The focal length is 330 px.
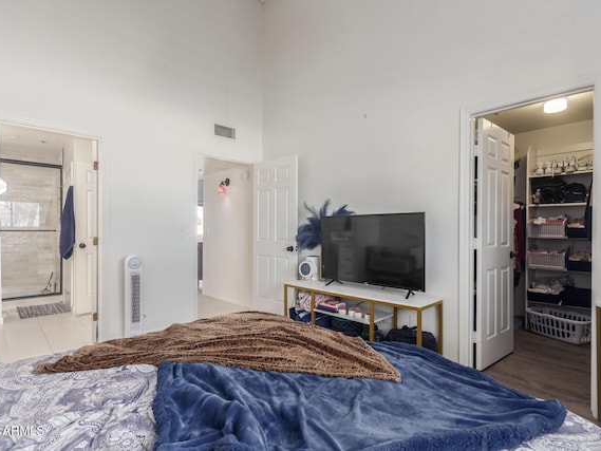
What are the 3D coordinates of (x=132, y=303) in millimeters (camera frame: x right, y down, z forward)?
(-1692, 789, 3391)

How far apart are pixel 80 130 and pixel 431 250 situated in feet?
11.3

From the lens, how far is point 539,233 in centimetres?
397

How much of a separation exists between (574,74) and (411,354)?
2179 millimetres

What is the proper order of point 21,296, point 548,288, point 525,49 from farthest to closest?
point 21,296 → point 548,288 → point 525,49

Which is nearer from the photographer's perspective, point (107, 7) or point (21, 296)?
point (107, 7)

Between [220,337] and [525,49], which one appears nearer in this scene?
[220,337]

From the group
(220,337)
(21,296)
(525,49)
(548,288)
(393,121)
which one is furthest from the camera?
(21,296)

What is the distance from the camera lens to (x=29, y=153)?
19.1ft

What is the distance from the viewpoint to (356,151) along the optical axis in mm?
3478

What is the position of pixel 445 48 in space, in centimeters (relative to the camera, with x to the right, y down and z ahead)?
(125, -153, 283)

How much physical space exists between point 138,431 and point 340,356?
0.80 metres

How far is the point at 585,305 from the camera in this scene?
3.59m

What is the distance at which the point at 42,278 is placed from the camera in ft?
19.7

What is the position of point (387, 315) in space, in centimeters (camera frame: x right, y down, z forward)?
(79, 82, 301)

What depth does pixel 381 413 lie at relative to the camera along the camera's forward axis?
3.53 ft

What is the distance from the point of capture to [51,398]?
1.17 meters

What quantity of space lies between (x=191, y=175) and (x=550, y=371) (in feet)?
13.1

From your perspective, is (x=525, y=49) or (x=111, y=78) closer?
(x=525, y=49)

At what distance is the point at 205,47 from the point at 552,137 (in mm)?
4454

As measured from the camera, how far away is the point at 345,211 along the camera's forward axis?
353 cm

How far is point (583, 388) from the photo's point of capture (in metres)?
2.40

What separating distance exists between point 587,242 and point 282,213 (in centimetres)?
361
